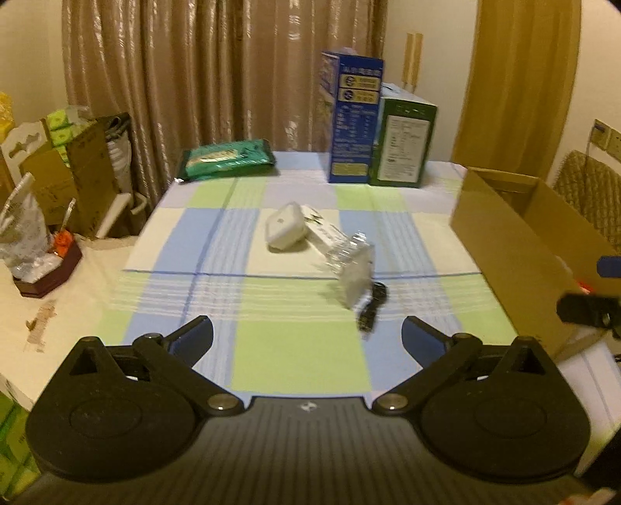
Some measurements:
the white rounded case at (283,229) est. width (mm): 65
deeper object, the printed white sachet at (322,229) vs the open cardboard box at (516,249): printed white sachet
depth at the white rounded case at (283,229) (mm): 405
